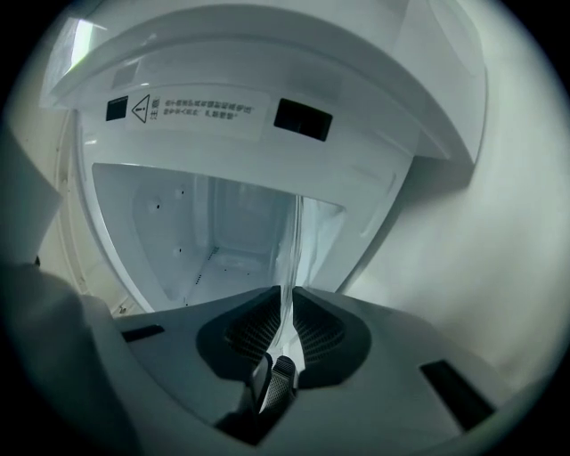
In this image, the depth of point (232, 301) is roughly 0.08 m.
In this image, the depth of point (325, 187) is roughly 0.06 m.
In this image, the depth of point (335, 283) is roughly 0.10 m.
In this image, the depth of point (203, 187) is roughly 0.26 m.
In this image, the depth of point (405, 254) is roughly 0.07 m.
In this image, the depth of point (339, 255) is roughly 0.08 m.
